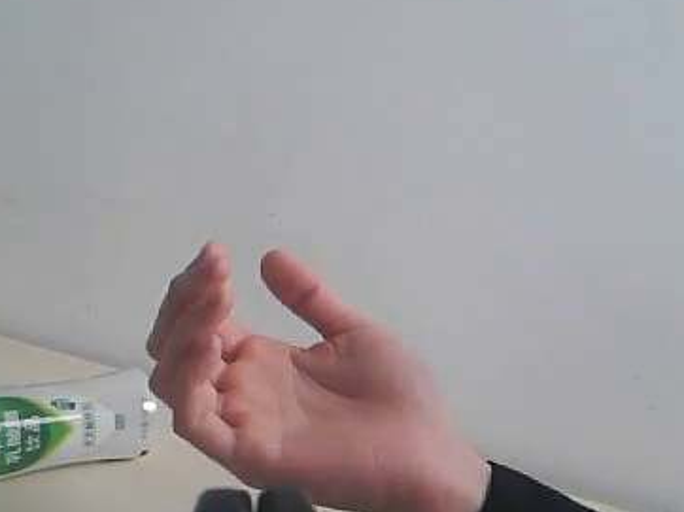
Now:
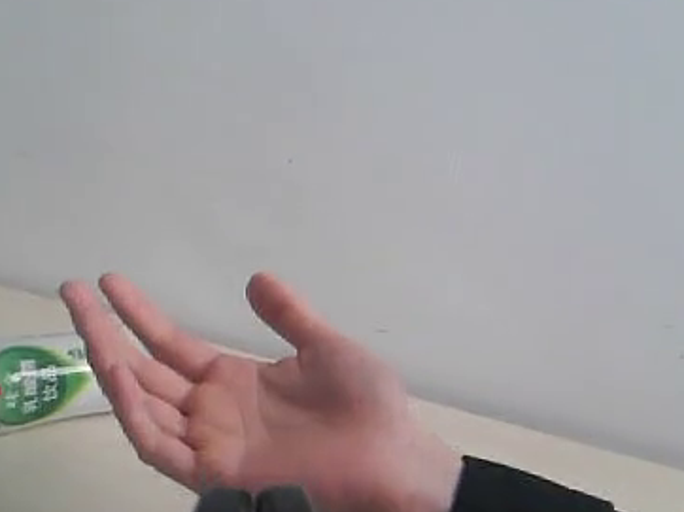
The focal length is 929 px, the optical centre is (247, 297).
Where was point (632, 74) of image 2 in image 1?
[596, 132]
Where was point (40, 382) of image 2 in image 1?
[23, 432]
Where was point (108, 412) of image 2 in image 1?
[90, 461]
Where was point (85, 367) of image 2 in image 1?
[68, 416]
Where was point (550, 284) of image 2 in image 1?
[524, 332]
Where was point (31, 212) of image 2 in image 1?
[16, 262]
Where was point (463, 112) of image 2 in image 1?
[437, 167]
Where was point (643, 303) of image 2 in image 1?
[614, 351]
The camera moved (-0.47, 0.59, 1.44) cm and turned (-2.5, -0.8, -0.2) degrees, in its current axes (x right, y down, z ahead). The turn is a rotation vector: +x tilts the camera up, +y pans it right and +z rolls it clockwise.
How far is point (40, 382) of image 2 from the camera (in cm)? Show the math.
Match in image 1: (23, 432)
Lens distortion: small
Corrected for the turn = (23, 432) rotated by (2.5, 0.8, 0.2) degrees = (37, 390)
Shift in y = 390 - 382 = 8 px, too small to triangulate
Depth: about 61.1 cm
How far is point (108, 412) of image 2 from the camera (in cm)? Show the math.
Match in image 1: (90, 461)
Lens distortion: small
Corrected for the turn = (90, 461) rotated by (2.5, 0.8, 0.2) degrees = (104, 419)
Shift in y = 419 - 412 = 7 px, too small to triangulate
Depth: about 66.1 cm
